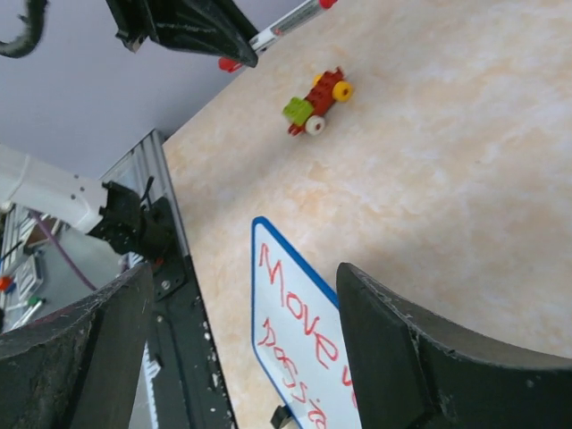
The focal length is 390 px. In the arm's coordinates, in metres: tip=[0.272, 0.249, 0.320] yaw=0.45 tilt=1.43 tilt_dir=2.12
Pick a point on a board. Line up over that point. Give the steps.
Board: at (297, 335)
Going straight down, the gripper lands at: (422, 374)
Offset right in the picture: about -0.075 m
Offset up in the picture: about 0.023 m
Picture right, in the arm's axes = (cos(yaw), sin(yaw)) = (cos(0.45), sin(0.45)) = (0.900, 0.435)
Picture up, in the arm's axes = (-sin(yaw), cos(yaw)) = (-0.435, 0.900)
Move = offset right * picture right + offset up * picture up = -0.075 * (0.900, 0.435) + 0.023 * (-0.435, 0.900) = (-0.078, -0.012) m
Target = tip + move = (0.272, 0.249) + (-0.078, -0.012) = (0.194, 0.237) m
Distance to move = sqrt((-0.078)^2 + (-0.012)^2) = 0.079 m
Lined up to begin with (within 0.02 m)? 0.079 >= 0.02, so no
